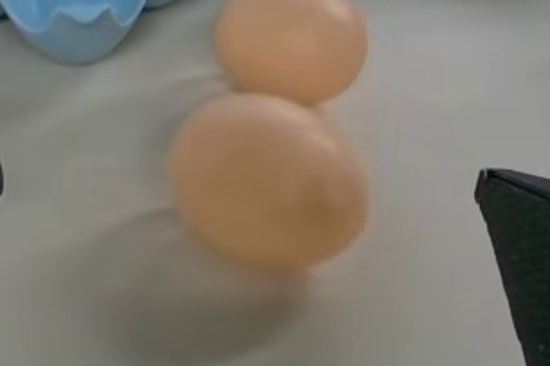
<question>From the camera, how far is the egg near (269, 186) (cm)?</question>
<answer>Around 15.4 cm.</answer>
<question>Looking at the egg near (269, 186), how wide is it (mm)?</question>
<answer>Around 46 mm.</answer>
